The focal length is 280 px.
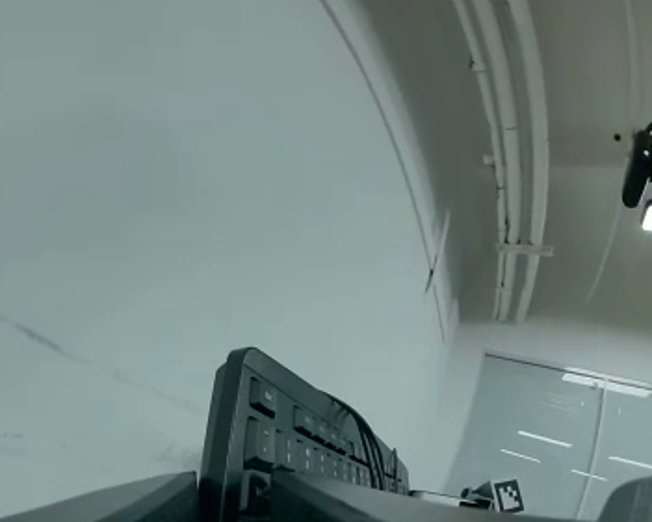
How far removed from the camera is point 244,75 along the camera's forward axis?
1.736ft

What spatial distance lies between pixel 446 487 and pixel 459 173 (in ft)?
8.38

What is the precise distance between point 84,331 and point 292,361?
0.46 m

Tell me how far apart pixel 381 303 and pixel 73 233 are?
969 millimetres

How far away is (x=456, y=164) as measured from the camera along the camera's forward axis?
2365mm

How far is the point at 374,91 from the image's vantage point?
1054 mm

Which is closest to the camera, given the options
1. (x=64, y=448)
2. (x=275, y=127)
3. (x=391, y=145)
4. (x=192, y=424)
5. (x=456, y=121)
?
(x=64, y=448)

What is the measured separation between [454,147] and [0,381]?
2775 mm

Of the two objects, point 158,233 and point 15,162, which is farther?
point 158,233

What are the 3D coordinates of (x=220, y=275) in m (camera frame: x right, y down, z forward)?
(-0.181, 0.022, 0.464)

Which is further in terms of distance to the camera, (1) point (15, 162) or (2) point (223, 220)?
(2) point (223, 220)

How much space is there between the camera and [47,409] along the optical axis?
0.672 ft

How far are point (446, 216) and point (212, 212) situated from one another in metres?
1.88

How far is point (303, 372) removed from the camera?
664mm

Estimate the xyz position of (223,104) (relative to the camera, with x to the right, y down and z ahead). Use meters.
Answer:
(-0.170, -0.297, 0.483)

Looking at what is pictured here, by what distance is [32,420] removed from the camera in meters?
0.18

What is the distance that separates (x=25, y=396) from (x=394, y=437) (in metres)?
1.62

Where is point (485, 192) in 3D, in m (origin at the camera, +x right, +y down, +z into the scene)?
(1.572, -0.705, 2.795)

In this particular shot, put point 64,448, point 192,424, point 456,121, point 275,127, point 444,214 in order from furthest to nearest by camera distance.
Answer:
point 456,121 > point 444,214 > point 275,127 > point 192,424 > point 64,448

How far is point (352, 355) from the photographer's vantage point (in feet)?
2.88

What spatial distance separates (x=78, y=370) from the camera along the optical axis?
25.2 cm

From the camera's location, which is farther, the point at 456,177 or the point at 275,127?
the point at 456,177

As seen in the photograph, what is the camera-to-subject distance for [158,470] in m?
0.32
